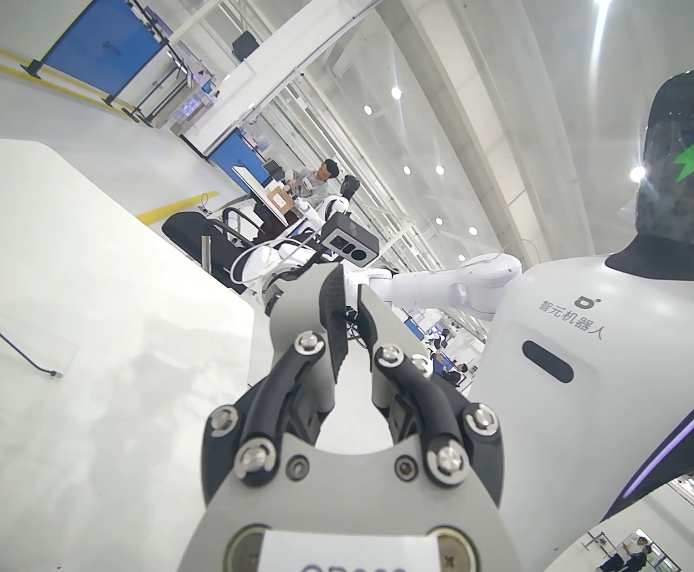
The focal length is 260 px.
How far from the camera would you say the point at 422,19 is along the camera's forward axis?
9.838 ft

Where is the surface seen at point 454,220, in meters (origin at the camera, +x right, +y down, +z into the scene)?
(2.319, -1.509, 5.885)

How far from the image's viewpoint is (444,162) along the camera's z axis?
4919mm

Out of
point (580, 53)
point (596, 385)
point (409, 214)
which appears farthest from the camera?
point (409, 214)

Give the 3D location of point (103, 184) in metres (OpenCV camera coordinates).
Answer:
(-1.917, -0.784, 1.874)

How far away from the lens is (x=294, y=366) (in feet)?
0.264

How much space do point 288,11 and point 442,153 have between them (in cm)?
352.1

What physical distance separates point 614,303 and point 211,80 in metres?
5.778

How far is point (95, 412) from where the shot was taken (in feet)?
0.831

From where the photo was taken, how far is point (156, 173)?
2879 millimetres

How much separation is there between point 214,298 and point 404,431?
25.78 inches

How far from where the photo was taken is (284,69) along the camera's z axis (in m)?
3.830

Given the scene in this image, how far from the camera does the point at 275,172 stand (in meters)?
4.155

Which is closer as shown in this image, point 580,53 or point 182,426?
point 182,426

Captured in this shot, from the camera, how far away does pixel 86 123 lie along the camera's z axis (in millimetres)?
2336

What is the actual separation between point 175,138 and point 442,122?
4.844 metres

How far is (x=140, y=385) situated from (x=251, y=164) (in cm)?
562.6

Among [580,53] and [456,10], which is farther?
[456,10]

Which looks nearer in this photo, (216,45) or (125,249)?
(125,249)

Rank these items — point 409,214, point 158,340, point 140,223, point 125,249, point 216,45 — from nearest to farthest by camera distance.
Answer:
point 158,340, point 125,249, point 140,223, point 216,45, point 409,214

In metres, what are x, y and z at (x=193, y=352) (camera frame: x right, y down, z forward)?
(-0.274, 0.115, 0.437)

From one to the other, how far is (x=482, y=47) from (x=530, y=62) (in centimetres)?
68.7

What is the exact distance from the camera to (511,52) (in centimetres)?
278.2
